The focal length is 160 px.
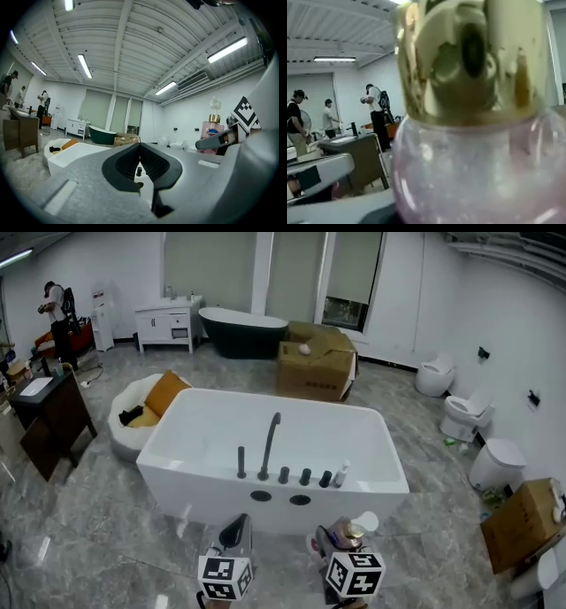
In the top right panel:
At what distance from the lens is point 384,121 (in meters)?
4.397

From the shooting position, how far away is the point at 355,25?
358.0cm

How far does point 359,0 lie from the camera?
103.62 inches

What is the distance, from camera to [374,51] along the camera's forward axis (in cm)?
520.4

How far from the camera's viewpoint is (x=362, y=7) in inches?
107.75

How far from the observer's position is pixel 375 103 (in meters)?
4.194

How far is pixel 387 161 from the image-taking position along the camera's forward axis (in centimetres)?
343.6
